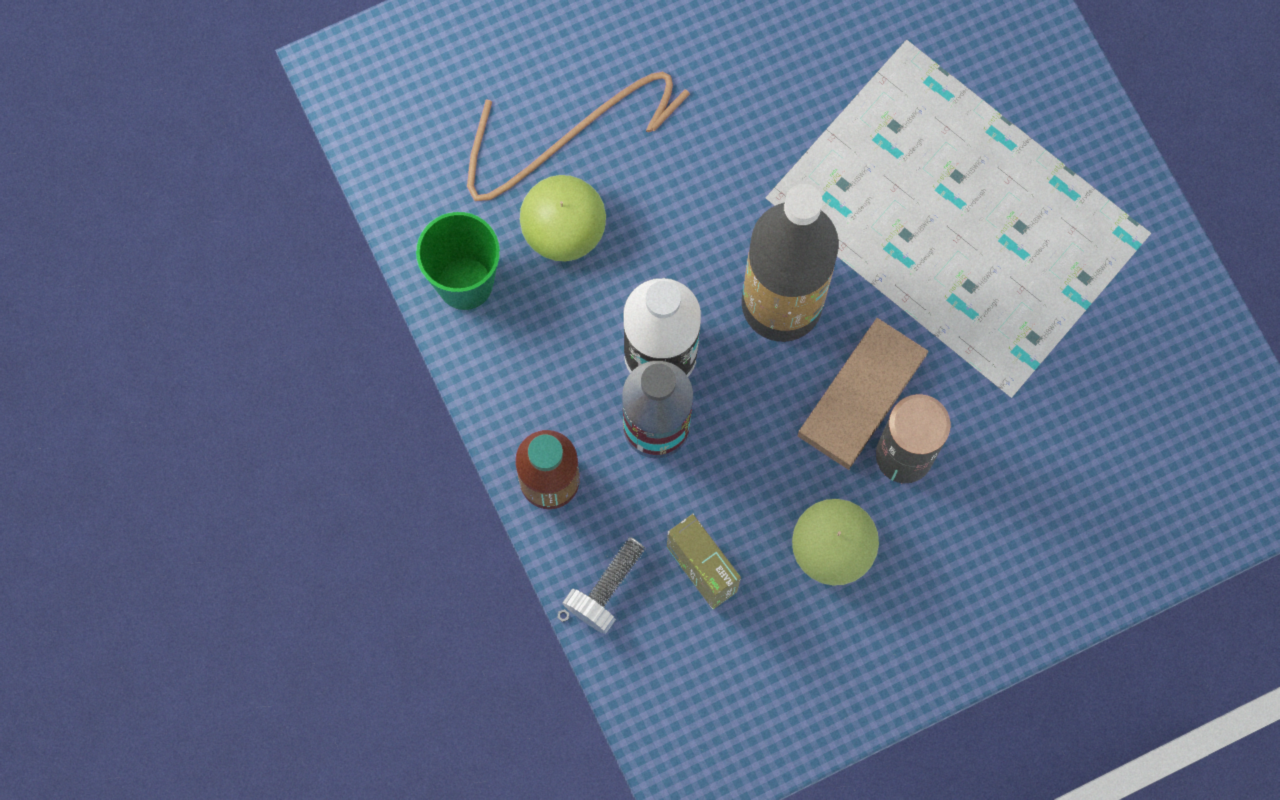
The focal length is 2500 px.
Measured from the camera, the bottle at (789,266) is 7 ft away.
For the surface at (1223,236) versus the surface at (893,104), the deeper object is the surface at (1223,236).
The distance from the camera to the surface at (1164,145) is 11 ft.
